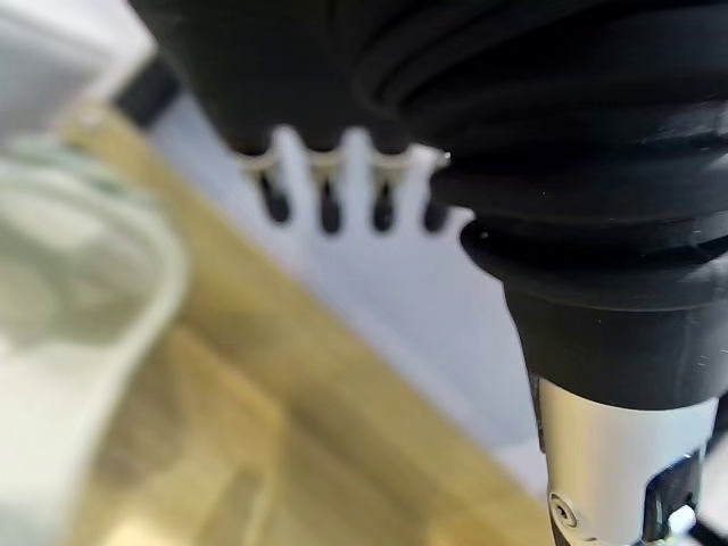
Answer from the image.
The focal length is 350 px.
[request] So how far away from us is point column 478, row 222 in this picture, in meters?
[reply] 0.086 m
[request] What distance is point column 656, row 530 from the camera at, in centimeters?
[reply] 10.0 cm
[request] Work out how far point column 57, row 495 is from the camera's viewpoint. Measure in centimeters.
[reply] 15.0 cm
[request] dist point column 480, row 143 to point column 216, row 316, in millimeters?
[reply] 216 mm
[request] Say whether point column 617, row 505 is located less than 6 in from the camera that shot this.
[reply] yes
